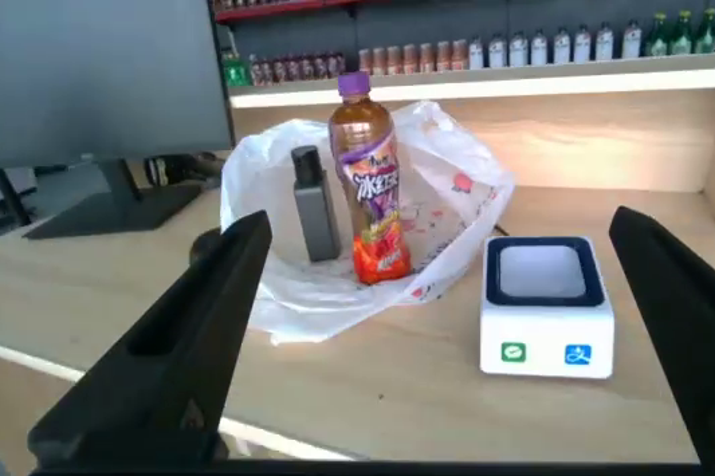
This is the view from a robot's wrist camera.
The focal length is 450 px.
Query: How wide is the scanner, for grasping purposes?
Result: 0.095 meters.
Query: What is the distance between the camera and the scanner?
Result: 0.329 meters.
